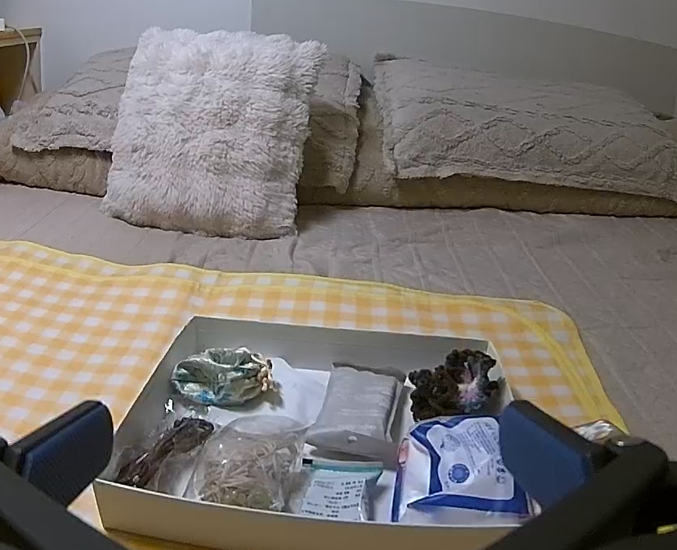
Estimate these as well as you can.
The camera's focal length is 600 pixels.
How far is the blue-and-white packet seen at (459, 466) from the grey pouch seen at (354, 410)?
Roughly 132 mm in a straight line.
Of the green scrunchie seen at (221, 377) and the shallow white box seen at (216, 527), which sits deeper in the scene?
The green scrunchie, I'd say.
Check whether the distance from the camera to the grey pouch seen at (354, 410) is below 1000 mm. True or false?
true
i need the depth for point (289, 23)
Somewhere near 1358 mm.
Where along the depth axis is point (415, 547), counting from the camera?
I'd say 368 mm.
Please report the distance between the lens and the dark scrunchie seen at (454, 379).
Roughly 537 mm from the viewpoint.
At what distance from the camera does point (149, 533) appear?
The camera is 390 mm from point (149, 533).
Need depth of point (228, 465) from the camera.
The camera is 425 mm from point (228, 465).
